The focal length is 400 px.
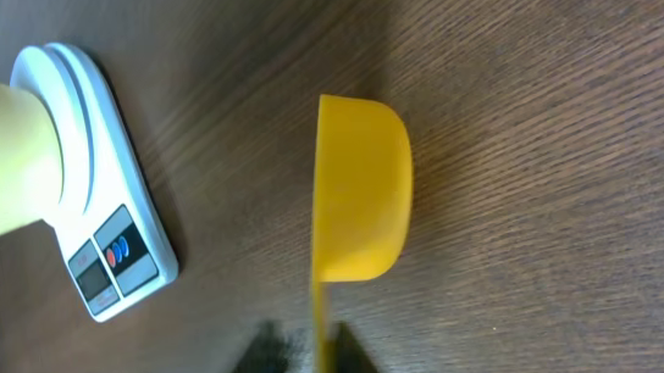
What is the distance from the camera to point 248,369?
0.219 ft

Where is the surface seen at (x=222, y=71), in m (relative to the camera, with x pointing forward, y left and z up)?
(0.219, 0.061, 0.064)

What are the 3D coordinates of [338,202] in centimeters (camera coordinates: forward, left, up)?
(10.7, -0.2, -0.4)

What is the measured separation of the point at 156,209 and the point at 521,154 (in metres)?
0.238

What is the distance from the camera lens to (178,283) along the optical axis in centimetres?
27.5

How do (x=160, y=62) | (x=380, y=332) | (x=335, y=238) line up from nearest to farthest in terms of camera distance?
(x=335, y=238)
(x=380, y=332)
(x=160, y=62)

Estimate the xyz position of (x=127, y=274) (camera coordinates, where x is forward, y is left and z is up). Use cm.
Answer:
(28.5, 15.3, -6.6)

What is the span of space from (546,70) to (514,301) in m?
0.079

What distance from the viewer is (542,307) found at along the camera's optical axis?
138mm

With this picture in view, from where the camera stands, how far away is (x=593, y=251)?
12.7cm

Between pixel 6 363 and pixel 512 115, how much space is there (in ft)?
2.870

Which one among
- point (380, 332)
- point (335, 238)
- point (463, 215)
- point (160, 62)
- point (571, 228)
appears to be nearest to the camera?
point (335, 238)

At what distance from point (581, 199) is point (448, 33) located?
7.1 centimetres

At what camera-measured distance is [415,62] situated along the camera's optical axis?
153 millimetres

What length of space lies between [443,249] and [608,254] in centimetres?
5.2

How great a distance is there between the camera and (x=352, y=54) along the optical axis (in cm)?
16.9

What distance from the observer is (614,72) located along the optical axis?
119 millimetres

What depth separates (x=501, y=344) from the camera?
0.147 meters

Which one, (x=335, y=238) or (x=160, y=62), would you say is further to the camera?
(x=160, y=62)

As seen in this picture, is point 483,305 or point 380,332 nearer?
point 483,305

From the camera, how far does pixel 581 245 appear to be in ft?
0.423

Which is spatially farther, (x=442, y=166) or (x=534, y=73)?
(x=442, y=166)

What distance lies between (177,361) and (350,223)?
252mm
